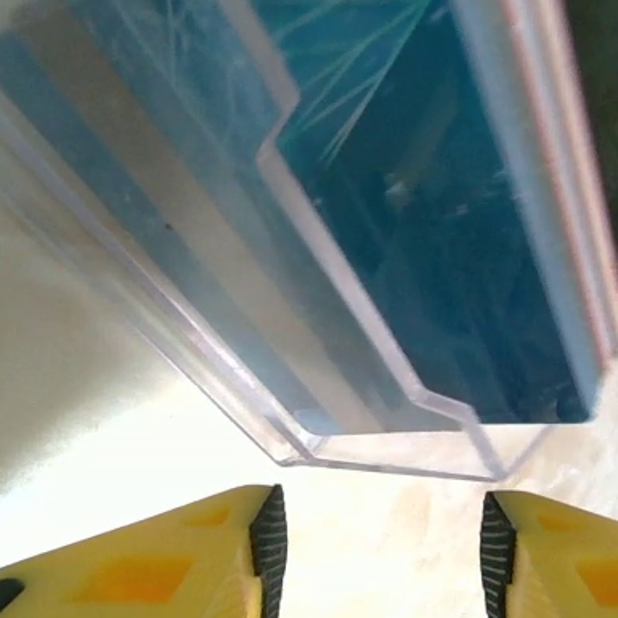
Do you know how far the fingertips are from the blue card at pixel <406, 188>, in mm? The fingertips are 50mm from the blue card at pixel <406, 188>.
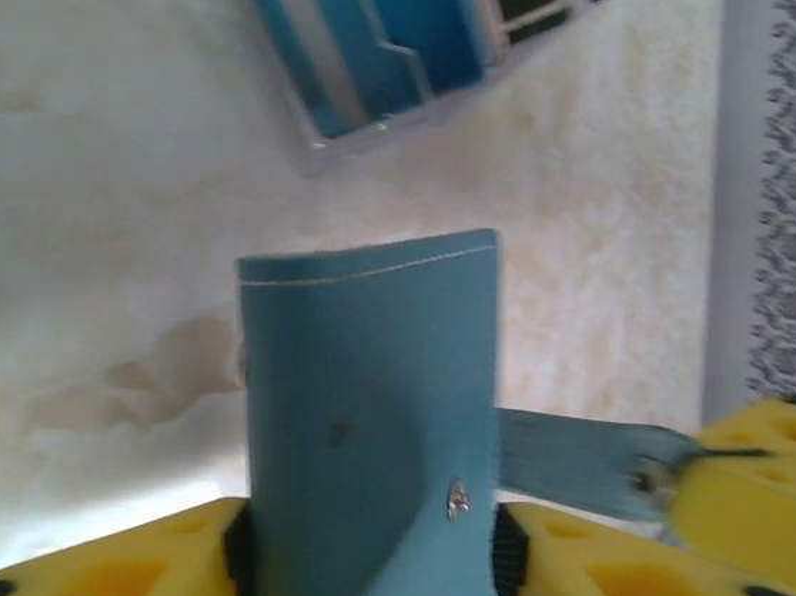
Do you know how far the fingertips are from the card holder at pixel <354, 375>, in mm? The fingertips are 28mm from the card holder at pixel <354, 375>.
